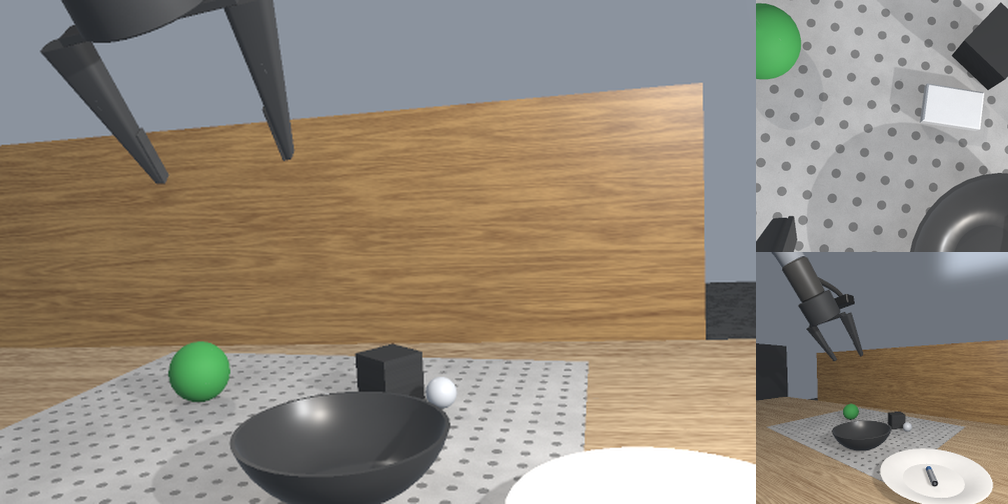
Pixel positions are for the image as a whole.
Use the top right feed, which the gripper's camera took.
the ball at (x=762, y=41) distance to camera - 12.3 inches
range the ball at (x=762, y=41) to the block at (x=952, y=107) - 6.1 inches
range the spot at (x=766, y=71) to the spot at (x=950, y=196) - 6.5 inches
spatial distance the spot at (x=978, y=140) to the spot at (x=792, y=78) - 6.4 inches
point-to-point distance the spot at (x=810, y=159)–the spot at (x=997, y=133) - 6.2 inches
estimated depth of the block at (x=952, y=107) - 14.0 inches
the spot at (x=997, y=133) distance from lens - 14.7 inches
